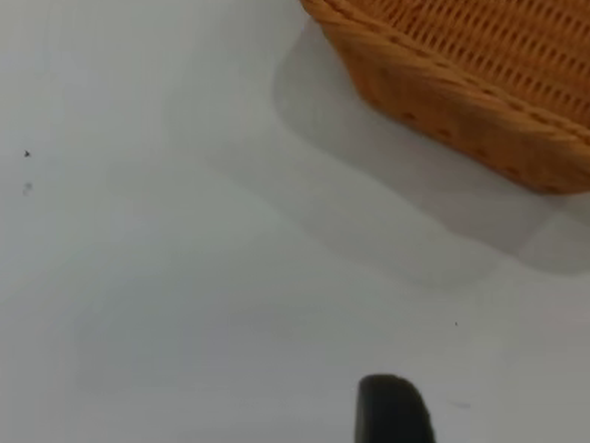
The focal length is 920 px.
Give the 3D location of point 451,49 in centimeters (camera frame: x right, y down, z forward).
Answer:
(8.6, -9.6, 52.3)

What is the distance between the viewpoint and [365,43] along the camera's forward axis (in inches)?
16.64

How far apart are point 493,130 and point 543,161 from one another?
1.06 inches

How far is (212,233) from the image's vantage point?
475 mm

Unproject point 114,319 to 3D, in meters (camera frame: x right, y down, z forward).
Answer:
(-0.088, 0.048, 0.448)

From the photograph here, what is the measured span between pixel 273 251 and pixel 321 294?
0.03m

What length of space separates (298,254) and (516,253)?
10.9cm

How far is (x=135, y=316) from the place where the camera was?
0.45 metres

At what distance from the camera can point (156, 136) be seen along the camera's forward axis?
505 mm

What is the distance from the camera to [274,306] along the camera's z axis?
455mm

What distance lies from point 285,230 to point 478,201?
10.2 centimetres

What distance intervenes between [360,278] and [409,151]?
8.3 centimetres

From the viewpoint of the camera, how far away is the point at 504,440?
0.43m

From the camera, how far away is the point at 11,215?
47.6cm

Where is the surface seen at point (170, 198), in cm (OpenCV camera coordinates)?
(-6.6, -1.2, 48.4)

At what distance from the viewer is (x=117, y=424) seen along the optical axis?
0.42 metres

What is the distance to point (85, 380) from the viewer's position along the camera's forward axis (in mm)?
431

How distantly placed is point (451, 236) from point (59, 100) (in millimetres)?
228
